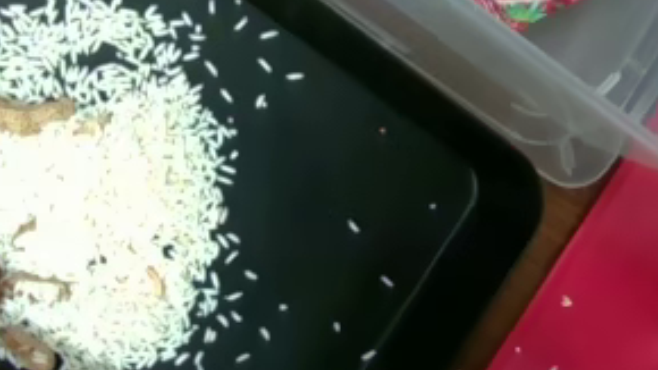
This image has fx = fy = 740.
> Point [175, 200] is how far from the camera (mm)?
~295 millimetres
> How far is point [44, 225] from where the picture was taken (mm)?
~285 millimetres
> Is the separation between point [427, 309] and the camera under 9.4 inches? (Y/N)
N
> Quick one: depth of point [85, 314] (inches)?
~11.6 inches
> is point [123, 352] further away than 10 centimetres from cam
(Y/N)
Y
